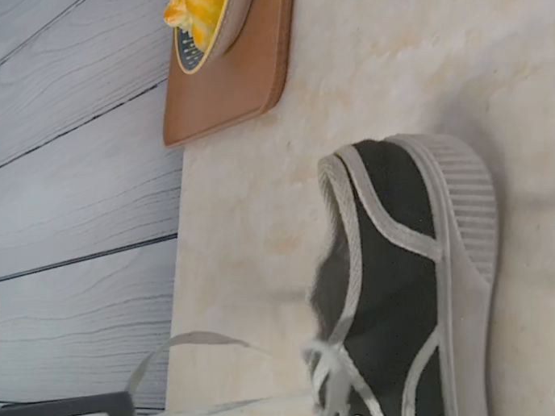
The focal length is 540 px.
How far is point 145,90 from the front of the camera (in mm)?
771

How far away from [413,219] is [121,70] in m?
0.624

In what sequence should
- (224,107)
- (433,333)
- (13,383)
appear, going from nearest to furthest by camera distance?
(433,333), (224,107), (13,383)

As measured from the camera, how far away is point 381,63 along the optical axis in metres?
0.343

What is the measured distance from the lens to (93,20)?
2.482 ft

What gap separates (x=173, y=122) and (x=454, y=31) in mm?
513

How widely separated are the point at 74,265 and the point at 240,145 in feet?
1.070

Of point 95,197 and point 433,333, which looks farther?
point 95,197

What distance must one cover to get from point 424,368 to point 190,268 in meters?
0.471

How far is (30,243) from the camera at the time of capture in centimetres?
74.1

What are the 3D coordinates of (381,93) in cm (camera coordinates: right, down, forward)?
(6.8, -6.8, 34.0)

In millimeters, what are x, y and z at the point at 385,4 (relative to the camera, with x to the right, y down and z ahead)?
(72, -123, 344)

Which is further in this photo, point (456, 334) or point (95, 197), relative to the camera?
point (95, 197)

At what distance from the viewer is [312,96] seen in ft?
1.392

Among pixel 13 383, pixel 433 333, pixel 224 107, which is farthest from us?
pixel 13 383

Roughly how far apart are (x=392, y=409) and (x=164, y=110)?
0.623 m

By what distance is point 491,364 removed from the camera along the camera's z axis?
0.798 feet

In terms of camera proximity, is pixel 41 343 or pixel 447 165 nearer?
pixel 447 165

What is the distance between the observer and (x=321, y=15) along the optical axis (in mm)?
421

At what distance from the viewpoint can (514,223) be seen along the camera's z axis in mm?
236

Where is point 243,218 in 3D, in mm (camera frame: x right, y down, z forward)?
(-29, 10, 532)

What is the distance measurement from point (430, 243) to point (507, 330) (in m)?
0.057

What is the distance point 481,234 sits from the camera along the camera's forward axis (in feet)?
0.764
